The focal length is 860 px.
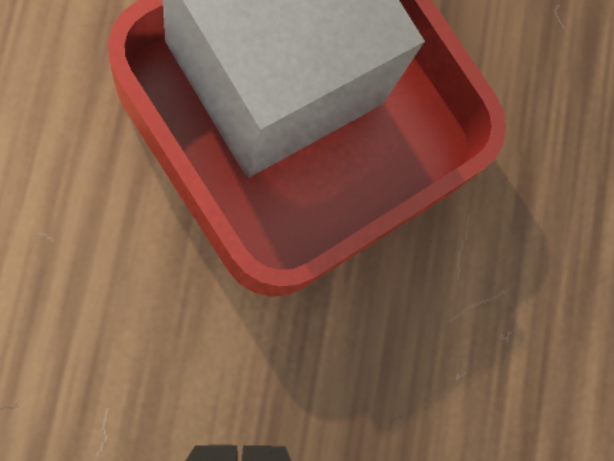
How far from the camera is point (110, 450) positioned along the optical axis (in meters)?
0.278

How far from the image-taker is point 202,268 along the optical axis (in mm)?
293

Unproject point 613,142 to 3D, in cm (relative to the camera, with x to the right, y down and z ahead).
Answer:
(11.5, -3.3, 32.3)

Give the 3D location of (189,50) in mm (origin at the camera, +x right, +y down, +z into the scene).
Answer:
(-37, -57, 274)

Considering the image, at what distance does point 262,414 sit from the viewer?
0.287 m

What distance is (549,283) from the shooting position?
30.9cm

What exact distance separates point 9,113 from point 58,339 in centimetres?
7.9

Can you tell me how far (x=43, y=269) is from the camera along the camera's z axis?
0.939ft

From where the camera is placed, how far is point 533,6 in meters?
0.329

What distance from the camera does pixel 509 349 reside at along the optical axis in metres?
0.303

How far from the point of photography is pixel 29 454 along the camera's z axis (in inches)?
10.82
